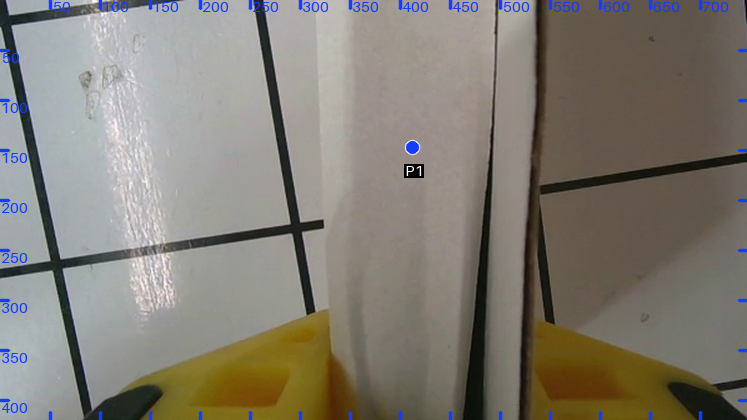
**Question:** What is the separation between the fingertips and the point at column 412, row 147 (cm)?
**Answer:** Approx. 4.9 centimetres.

